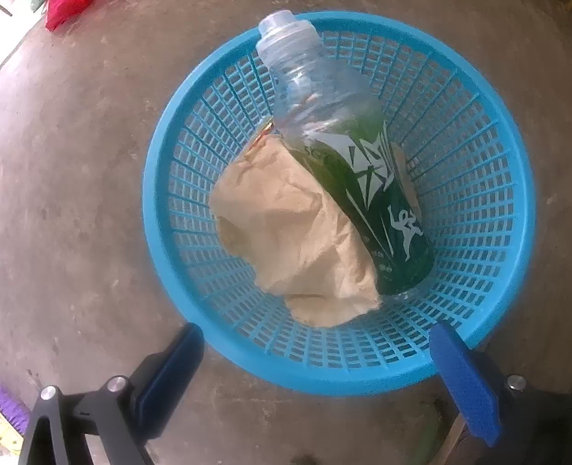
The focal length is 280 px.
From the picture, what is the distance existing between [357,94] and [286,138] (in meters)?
0.053

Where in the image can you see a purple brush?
(4,410)

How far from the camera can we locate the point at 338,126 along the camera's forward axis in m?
0.158

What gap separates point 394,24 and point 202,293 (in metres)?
0.224

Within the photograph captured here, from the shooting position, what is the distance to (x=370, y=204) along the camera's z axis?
7.10 inches

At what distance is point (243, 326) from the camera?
0.165 meters

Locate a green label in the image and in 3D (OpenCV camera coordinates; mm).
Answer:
[362,176], at (47, -36, 171)

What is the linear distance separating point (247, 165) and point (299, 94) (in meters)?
0.065

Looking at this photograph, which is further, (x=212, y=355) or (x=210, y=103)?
(x=212, y=355)

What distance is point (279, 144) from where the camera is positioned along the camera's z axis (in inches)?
7.33

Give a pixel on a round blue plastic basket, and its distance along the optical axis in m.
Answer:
[490, 148], 0.163 m

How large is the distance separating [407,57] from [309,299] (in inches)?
8.21

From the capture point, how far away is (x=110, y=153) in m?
0.413

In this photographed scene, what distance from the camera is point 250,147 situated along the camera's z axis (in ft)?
0.685

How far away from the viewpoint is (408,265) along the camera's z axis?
199 mm

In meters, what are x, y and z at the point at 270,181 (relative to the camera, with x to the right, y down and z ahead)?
(-0.011, -0.035, 0.191)

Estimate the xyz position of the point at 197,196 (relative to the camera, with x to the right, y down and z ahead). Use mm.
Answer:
(-66, -27, 201)

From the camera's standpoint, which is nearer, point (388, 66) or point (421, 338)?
point (421, 338)

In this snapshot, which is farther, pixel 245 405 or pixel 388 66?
pixel 245 405

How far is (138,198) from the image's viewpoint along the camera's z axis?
1.301 feet
